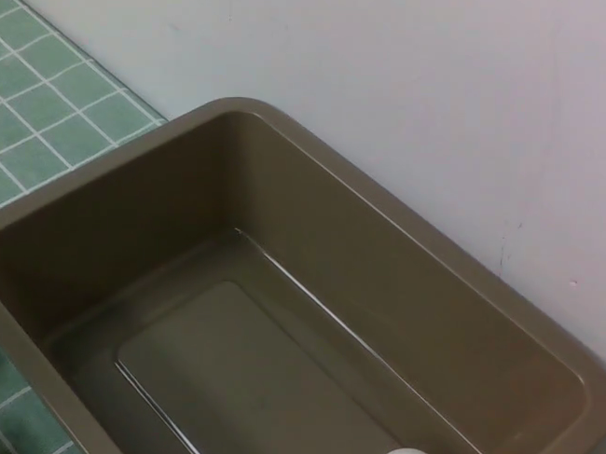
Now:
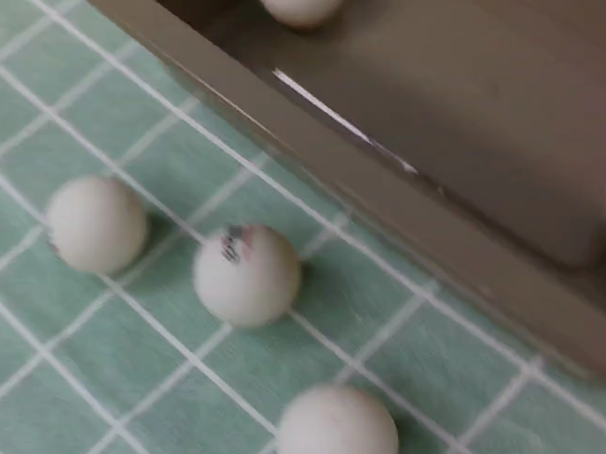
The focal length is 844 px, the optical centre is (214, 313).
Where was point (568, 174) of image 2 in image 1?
out of view
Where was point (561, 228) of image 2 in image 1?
out of view
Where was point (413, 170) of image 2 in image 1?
out of view
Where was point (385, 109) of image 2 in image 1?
[189, 405]
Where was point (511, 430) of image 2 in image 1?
out of view
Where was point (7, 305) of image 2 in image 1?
out of view
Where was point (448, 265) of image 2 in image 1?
out of view
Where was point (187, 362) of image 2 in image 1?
out of view
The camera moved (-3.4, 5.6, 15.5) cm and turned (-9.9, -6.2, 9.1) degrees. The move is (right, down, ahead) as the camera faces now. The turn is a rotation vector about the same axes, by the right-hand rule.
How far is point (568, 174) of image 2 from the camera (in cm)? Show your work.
In image 1: out of view, so can't triangulate
Estimated depth ~ 35.8 cm
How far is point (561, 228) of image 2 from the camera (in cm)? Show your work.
In image 1: out of view, so can't triangulate
Estimated depth ~ 34.6 cm
